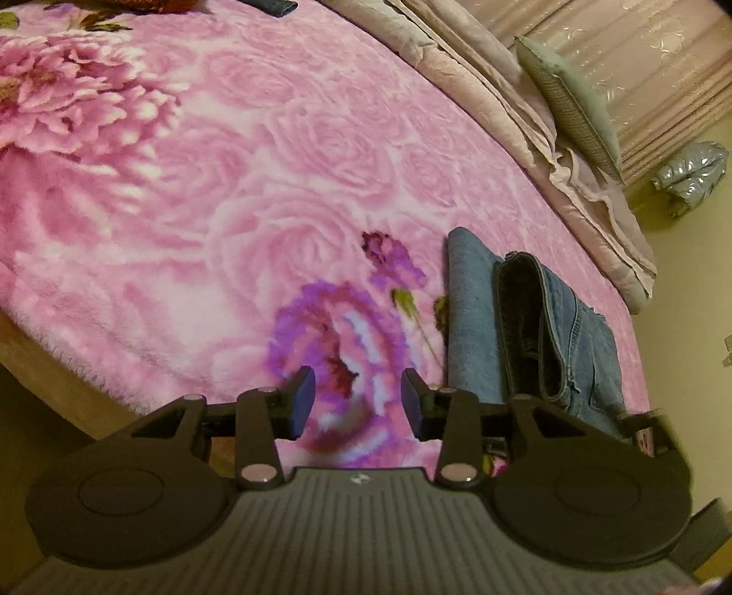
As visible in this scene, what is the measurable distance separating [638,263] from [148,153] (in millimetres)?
1301

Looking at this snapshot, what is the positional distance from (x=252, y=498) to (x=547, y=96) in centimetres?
91.5

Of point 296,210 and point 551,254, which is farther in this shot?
point 551,254

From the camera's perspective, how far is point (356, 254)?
23.0 centimetres

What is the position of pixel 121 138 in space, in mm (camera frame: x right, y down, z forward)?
(-142, -92, 151)

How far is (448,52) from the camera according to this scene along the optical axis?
58.0cm

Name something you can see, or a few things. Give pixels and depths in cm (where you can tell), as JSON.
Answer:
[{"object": "grey-green cushion", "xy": [572, 101], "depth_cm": 59.9}, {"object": "folded jeans", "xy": [540, 330]}, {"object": "folded pinkish-beige quilt", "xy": [503, 92], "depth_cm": 61.9}]

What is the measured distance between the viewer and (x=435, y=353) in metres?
0.233

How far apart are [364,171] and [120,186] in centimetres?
20.0

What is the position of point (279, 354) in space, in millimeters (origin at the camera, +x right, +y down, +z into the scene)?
(-39, 30, 163)

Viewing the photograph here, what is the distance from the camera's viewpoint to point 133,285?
130mm

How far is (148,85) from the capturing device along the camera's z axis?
179mm

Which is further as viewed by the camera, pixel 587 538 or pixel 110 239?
pixel 110 239

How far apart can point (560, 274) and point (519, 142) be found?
0.335m

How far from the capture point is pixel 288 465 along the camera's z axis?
0.140 meters

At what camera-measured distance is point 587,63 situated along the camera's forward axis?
124.6 centimetres

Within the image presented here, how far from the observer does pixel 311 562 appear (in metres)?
0.039

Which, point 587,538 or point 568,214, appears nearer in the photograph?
point 587,538
